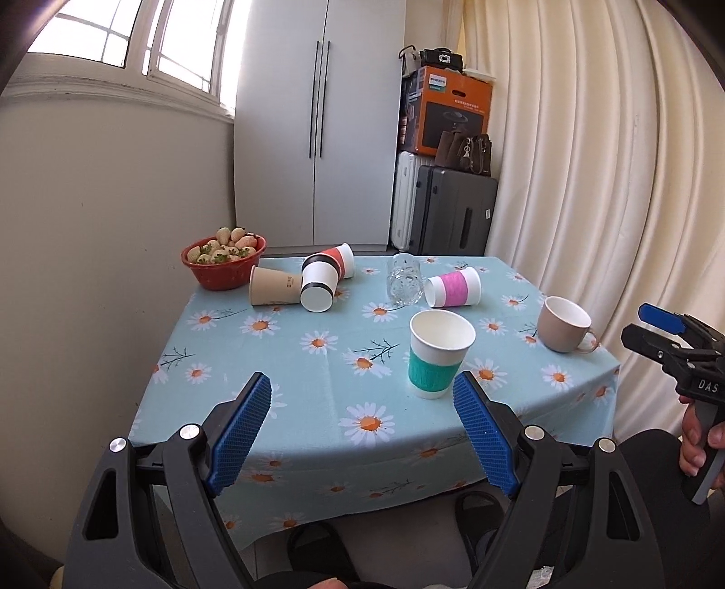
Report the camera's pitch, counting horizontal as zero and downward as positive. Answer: ~29 deg.
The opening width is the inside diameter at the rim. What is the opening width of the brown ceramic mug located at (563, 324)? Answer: ~0.093 metres.
